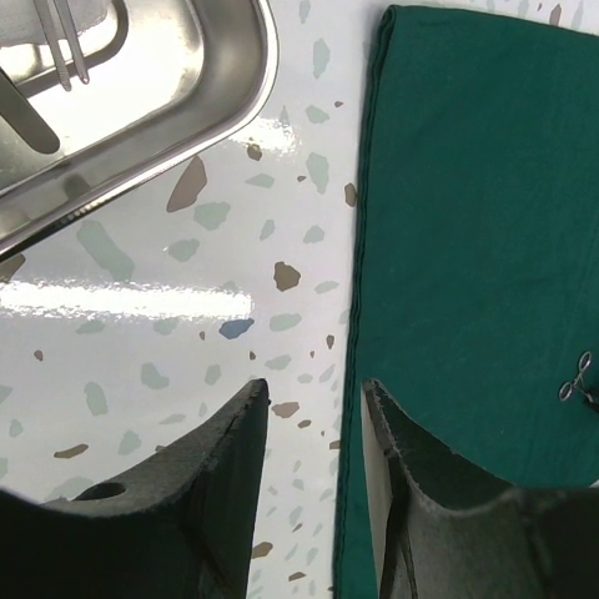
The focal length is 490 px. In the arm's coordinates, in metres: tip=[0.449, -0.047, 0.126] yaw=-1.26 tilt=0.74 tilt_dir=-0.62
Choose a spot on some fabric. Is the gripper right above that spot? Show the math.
Fabric: at (540, 161)
Where the gripper would land: (185, 275)
Offset right in the picture ≈ 0.276 m
Offset up in the picture ≈ 0.032 m
Picture right, in the arm's axes = (cos(yaw), sin(yaw)) = (cos(-1.26), sin(-1.26)) = (0.306, -0.952)
Picture up, in the arm's axes = (-sin(yaw), cos(yaw)) = (0.952, 0.306)
Move = offset right · picture right + offset up · picture up = 0.276 · (0.306, -0.952) + 0.032 · (0.952, 0.306) = (0.115, -0.253) m
Goal = tip + move = (0.449, -0.047) + (0.115, -0.253) = (0.564, -0.300) m
Distance to move = √(0.115² + (-0.253)²) = 0.278 m
Lined up (within 0.02 m)? 0.278 ≥ 0.02, so no
